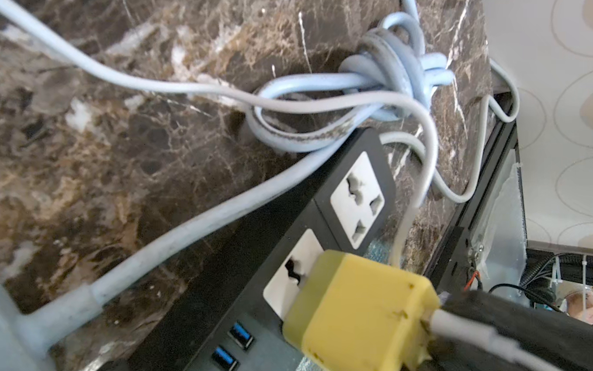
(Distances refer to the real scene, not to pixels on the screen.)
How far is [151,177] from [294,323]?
0.253 ft

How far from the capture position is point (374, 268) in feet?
0.379

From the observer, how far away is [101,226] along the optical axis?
9.6cm

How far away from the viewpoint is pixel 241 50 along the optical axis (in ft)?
0.440

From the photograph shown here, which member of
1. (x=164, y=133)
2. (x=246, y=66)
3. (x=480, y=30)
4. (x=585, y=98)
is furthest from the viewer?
(x=585, y=98)

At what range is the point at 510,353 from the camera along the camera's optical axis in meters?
0.081

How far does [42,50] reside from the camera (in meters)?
0.085

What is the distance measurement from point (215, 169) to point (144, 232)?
0.038 m

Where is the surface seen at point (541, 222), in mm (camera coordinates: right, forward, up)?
(395, 517, -58)

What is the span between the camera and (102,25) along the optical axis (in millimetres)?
96

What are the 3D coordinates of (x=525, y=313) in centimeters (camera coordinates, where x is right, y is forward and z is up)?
(6.4, 8.7, -3.4)

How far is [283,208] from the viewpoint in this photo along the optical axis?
0.418 feet

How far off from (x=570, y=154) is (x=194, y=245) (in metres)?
0.528

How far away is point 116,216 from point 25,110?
40mm

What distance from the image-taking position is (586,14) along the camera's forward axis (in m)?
0.363

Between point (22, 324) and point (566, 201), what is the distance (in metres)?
0.625

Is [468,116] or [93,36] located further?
[468,116]

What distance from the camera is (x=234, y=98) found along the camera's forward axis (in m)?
0.121

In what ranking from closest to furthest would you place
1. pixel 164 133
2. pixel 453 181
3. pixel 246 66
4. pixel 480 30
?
pixel 164 133 < pixel 246 66 < pixel 453 181 < pixel 480 30

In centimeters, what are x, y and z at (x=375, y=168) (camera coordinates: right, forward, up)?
(4.0, 15.8, 0.8)

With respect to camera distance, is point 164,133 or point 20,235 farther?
point 164,133

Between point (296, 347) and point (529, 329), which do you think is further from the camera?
point (296, 347)

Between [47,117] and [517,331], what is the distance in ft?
0.488
